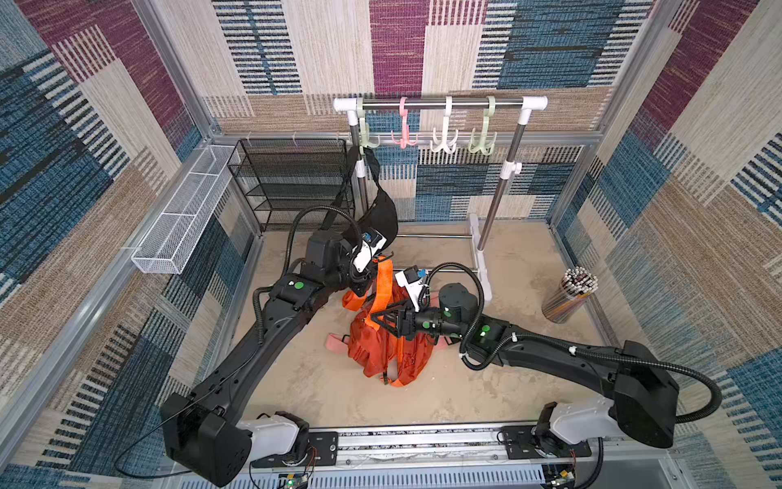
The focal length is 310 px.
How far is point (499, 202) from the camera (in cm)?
90.0
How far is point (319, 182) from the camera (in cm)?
111.9
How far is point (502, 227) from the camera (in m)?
1.218
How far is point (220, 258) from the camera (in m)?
1.014
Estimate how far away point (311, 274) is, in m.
0.574
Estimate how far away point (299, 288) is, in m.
0.531
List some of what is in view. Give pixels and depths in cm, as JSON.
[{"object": "white wire basket", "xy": [207, 171], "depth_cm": 90.7}, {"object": "black mesh shelf rack", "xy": [275, 179], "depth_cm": 110.5}, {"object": "white hook", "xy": [451, 144], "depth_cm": 77.9}]
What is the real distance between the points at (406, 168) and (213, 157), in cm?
60.8
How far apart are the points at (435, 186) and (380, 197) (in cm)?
33.4
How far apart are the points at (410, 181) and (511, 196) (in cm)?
39.3
